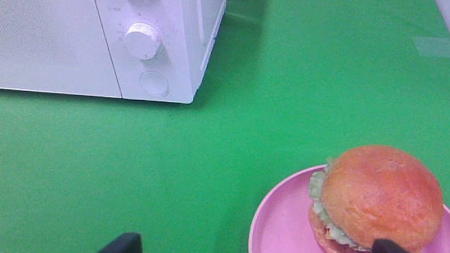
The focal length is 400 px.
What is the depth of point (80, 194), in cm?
44.3
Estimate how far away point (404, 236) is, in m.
0.315
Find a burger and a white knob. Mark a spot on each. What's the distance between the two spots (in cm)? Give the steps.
Burger: at (374, 193), depth ≈ 32.4 cm
White knob: at (141, 37), depth ≈ 43.9 cm
Difference across the image ≈ 26.9 cm
Depth difference = 43.9 − 32.4 = 11.5 cm
Straight-line distance = √(difference across the image² + depth difference²) = √(26.9² + 11.5²) = 29.3 cm
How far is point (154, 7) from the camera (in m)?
0.428
